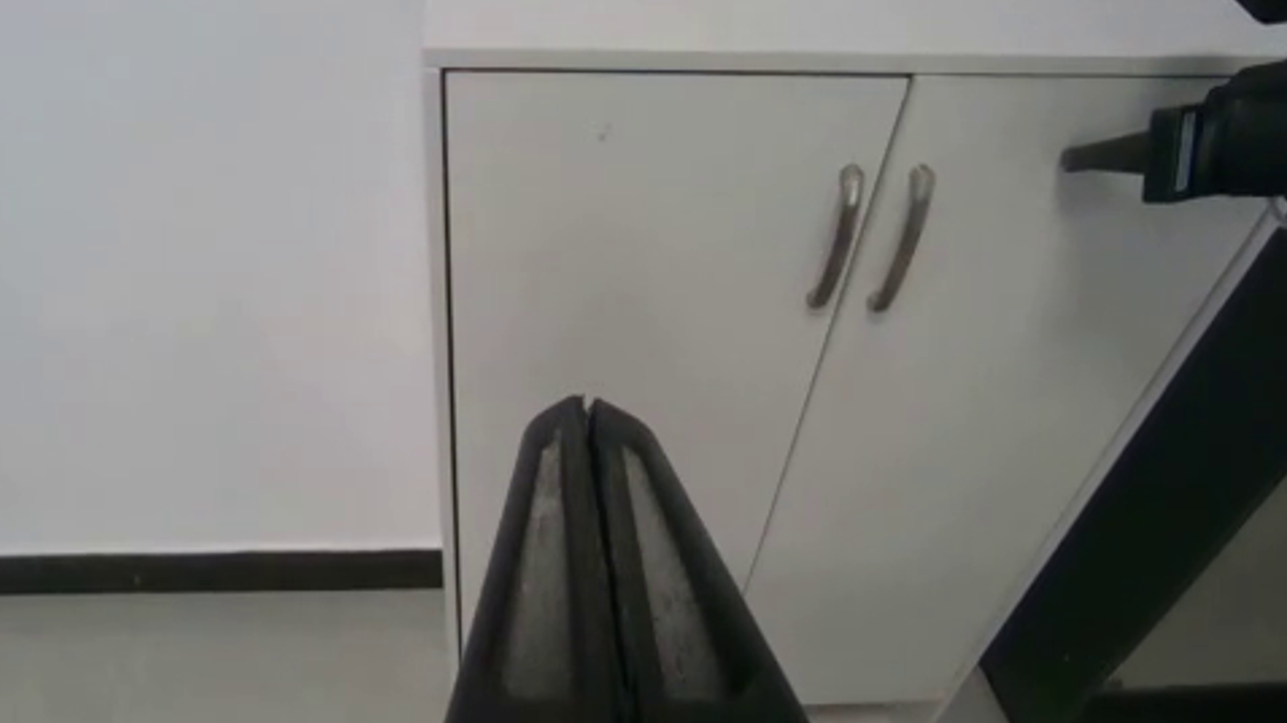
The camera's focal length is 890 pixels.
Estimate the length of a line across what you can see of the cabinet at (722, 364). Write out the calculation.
Physical size ≈ 56.9 cm
Edge pixels: (438, 364), (1175, 364)
Size in the image = 1175 - 438 = 737 px
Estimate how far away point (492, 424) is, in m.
0.668
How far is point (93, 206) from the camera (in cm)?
87.5
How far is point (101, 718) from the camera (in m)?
1.147
